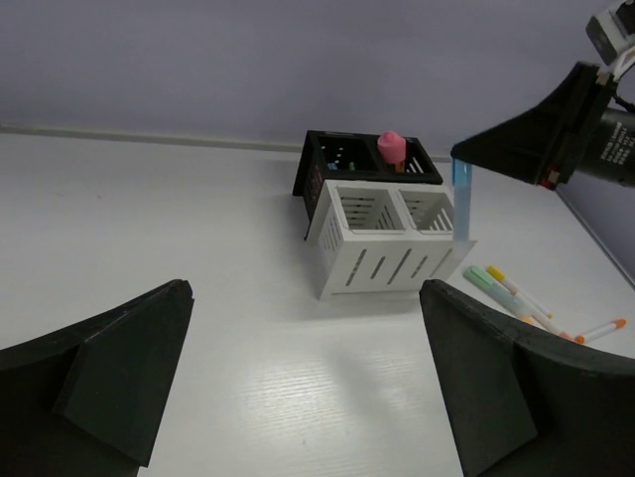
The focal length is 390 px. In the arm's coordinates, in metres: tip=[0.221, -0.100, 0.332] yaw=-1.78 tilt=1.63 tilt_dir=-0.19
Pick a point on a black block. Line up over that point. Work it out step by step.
Black block: pixel (317, 169)
Where the gripper would land: (244, 476)
Gap right in the image ~ 0.049 m
Gap up in the image ~ 0.364 m
Image right, in the arm's axes = (cos(yaw), sin(yaw)) = (cos(-1.78), sin(-1.78)) = (-0.208, -0.978)
Image up, in the arm's axes = (-sin(yaw), cos(yaw)) = (0.978, -0.208)
Move = gap right * image right + gap up * image up = 0.049 * (-0.208, -0.978) + 0.364 * (0.978, -0.208) = (0.346, -0.124) m
Goal = tip + move = (0.221, -0.100) + (0.346, -0.124) = (0.567, -0.224) m
Distance to move = sqrt(0.346**2 + (-0.124)**2) = 0.368 m
Lined up already (within 0.02 m)? 0.368 >= 0.02, so no
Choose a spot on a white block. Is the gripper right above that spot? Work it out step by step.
White block: pixel (387, 269)
Where the gripper would land: (244, 476)
Gap right in the image ~ 0.152 m
Gap up in the image ~ 0.232 m
Image right, in the arm's axes = (cos(yaw), sin(yaw)) = (cos(-1.78), sin(-1.78)) = (-0.208, -0.978)
Image up, in the arm's axes = (-sin(yaw), cos(yaw)) = (0.978, -0.208)
Move = gap right * image right + gap up * image up = 0.152 * (-0.208, -0.978) + 0.232 * (0.978, -0.208) = (0.195, -0.197) m
Goal = tip + move = (0.221, -0.100) + (0.195, -0.197) = (0.416, -0.297) m
Distance to move = sqrt(0.195**2 + (-0.197)**2) = 0.277 m
Lined up (within 0.02 m)? 0.277 >= 0.02, so no
